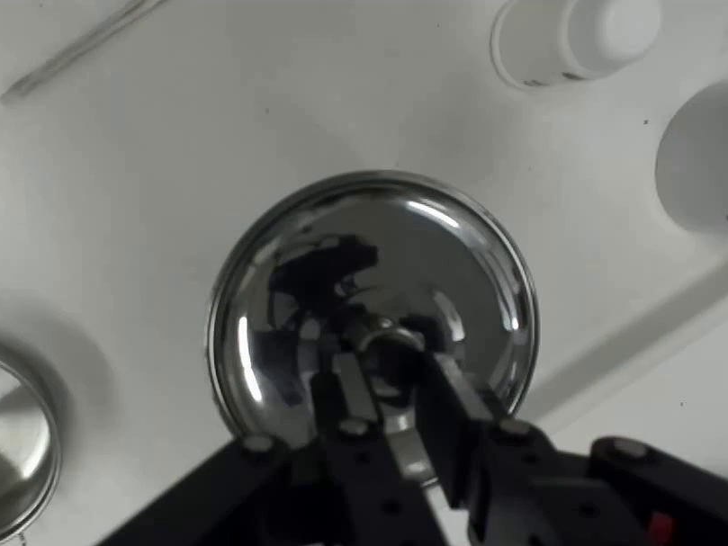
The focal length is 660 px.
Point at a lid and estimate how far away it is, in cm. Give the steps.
Location: (379, 257)
Edge pixels: (207, 329), (528, 275)
Apparent size = √((528 − 207)² + (329 − 275)²) = 326 px
True size ≈ 9.3 cm
Depth = focal length × true size / apparent size = 660 × 9.3 / 326 = 18.8 cm
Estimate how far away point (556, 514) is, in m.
0.097
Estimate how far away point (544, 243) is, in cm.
35.4
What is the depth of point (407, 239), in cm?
18.4
